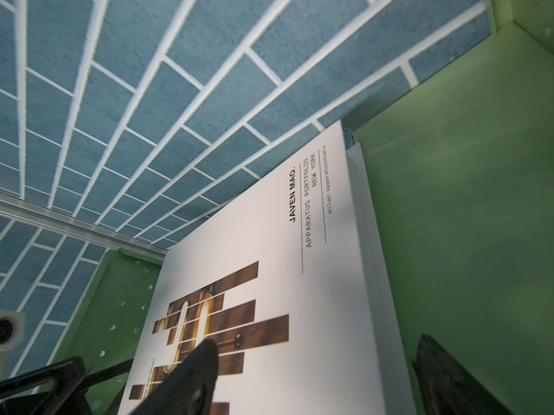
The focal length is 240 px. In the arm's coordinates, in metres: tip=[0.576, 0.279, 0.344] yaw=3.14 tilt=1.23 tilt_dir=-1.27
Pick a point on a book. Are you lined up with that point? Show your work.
Book: at (280, 284)
Spot straight below the gripper: (335, 352)
Error right in the picture: about -0.041 m
Error up in the picture: about 0.040 m
Picture right, in the arm's axes = (cos(yaw), sin(yaw)) = (cos(3.14), sin(3.14)) = (-1.000, 0.002)
Picture up, in the arm's axes = (-sin(yaw), cos(yaw)) = (-0.002, -1.000)
Move = error right * picture right + error up * picture up = -0.041 * (-1.000, 0.002) + 0.040 * (-0.002, -1.000) = (0.041, -0.040) m
Goal = tip + move = (0.576, 0.279) + (0.041, -0.040) = (0.617, 0.239) m
Length of the move = sqrt(0.041^2 + (-0.040)^2) = 0.057 m
Lined up (within 0.02 m)? 0.057 >= 0.02, so no
